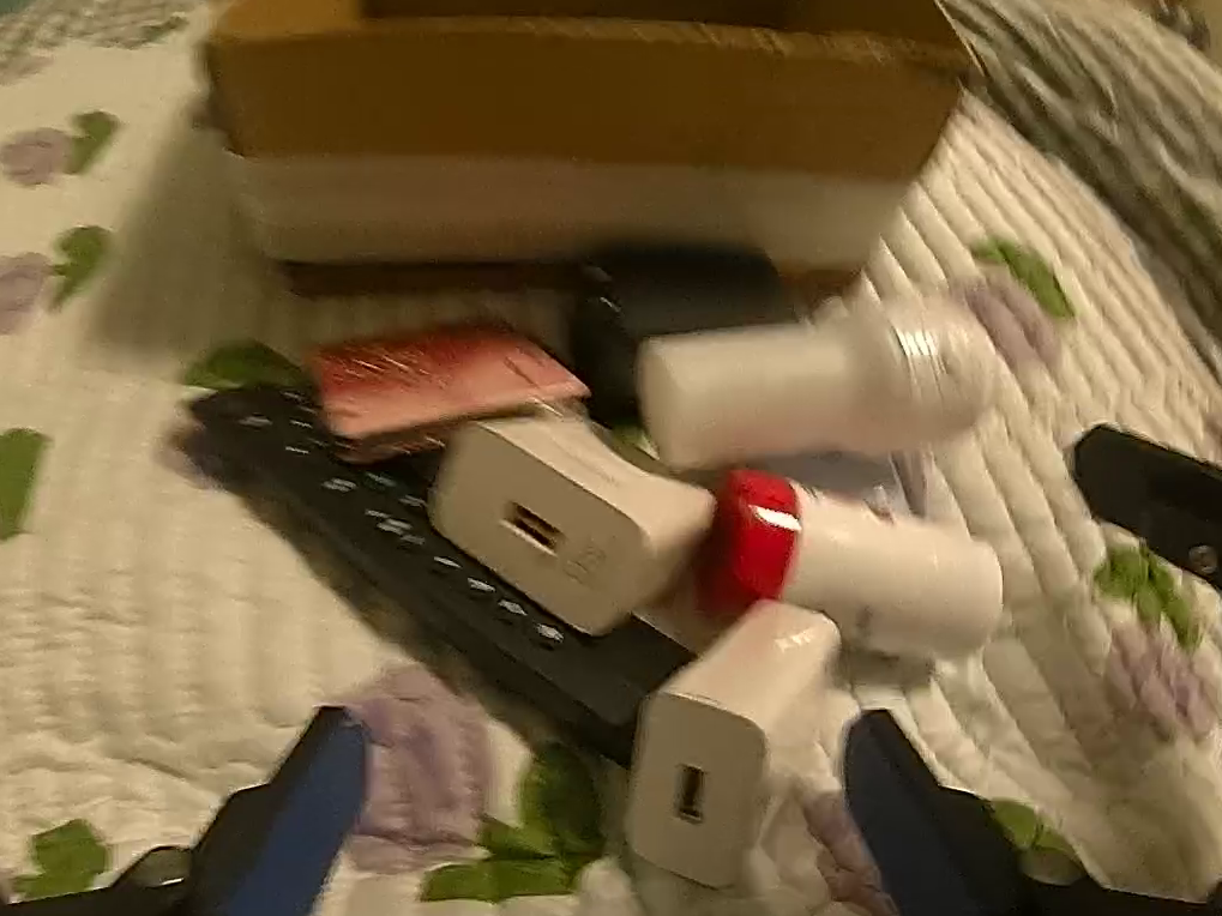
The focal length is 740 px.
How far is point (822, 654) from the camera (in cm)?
14.7
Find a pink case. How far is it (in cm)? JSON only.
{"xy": [440, 395], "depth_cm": 18.6}
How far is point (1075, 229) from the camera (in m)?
0.259
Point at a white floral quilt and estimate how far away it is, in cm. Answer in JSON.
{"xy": [31, 662], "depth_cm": 14.1}
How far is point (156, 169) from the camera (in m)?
0.249
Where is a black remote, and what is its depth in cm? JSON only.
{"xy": [440, 554], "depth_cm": 16.0}
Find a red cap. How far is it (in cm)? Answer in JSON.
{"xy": [757, 538], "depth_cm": 16.2}
